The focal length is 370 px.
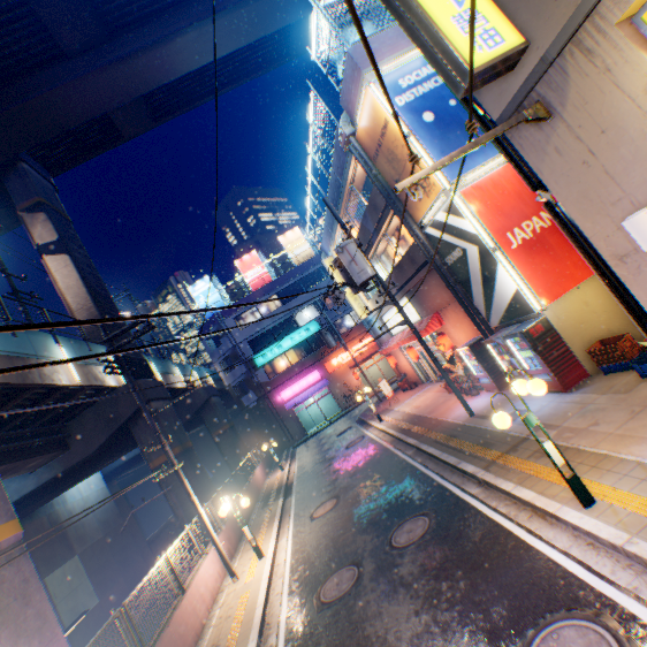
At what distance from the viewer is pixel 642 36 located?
11.8ft

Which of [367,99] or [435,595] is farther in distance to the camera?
[367,99]

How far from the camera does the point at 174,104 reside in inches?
1020

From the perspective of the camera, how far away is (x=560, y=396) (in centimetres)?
1060

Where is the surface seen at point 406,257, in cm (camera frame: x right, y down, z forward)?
(380, -303, 1673)

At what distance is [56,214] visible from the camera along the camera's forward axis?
73.4ft

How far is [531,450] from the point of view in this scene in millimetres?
8781

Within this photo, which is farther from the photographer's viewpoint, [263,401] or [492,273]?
[263,401]

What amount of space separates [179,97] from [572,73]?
28.3 metres

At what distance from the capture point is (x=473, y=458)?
10176 mm

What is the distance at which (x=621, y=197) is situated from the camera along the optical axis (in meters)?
4.46

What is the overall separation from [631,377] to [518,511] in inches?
189

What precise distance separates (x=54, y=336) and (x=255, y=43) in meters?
23.2

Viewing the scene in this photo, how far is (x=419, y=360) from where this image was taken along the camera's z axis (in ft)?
77.4

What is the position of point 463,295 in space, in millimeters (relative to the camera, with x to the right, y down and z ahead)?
(5158, -1056, 13653)

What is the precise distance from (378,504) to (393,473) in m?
1.95

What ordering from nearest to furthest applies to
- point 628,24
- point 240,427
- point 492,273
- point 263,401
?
point 628,24, point 492,273, point 263,401, point 240,427

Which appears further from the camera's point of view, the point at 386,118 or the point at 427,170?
the point at 386,118

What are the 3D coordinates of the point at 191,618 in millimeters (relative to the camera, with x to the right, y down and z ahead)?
(-3507, 7846, 9950)

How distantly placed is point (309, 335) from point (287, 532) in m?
25.8

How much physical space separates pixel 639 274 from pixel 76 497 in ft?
104

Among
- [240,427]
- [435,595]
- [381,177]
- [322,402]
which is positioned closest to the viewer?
[435,595]

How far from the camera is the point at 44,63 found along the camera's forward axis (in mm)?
19043
